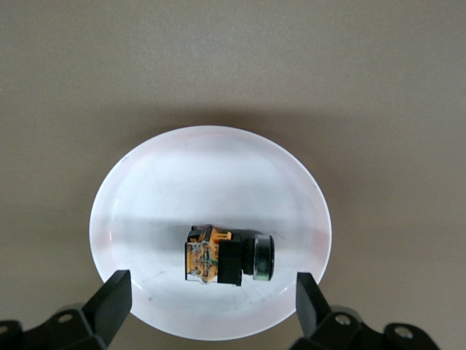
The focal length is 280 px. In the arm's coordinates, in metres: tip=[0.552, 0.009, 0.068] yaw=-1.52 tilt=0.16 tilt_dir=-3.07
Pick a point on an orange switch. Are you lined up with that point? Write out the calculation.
Orange switch: at (218, 254)
Spot straight below the gripper: (219, 237)
Error right in the image ≈ 0.000 m
Error up in the image ≈ -0.009 m
Image right, in the arm's axes = (cos(yaw), sin(yaw)) = (cos(-1.52), sin(-1.52)) = (0.051, -0.999)
Image up, in the arm's axes = (-sin(yaw), cos(yaw)) = (0.999, 0.051)
Move = error right × image right + error up × image up = 0.000 × (0.051, -0.999) + (-0.009) × (0.999, 0.051) = (-0.009, 0.000) m
New position = tip + move = (0.552, 0.009) + (-0.009, 0.000) = (0.543, 0.009) m
Distance to move = √((-0.009)² + 0.000²) = 0.009 m
Lined up (within 0.02 m)? 0.009 < 0.02, so yes
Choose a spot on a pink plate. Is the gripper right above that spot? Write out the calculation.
Pink plate: at (211, 183)
Spot straight below the gripper: (219, 237)
Error right in the image ≈ -0.005 m
Error up in the image ≈ 0.037 m
Image right, in the arm's axes = (cos(yaw), sin(yaw)) = (cos(-1.52), sin(-1.52)) = (0.051, -0.999)
Image up, in the arm's axes = (-sin(yaw), cos(yaw)) = (0.999, 0.051)
Move = error right × image right + error up × image up = -0.005 × (0.051, -0.999) + 0.037 × (0.999, 0.051) = (0.037, 0.007) m
New position = tip + move = (0.552, 0.009) + (0.037, 0.007) = (0.589, 0.016) m
Distance to move = √(0.037² + 0.007²) = 0.038 m
Lined up (within 0.02 m)? 0.038 ≥ 0.02, so no
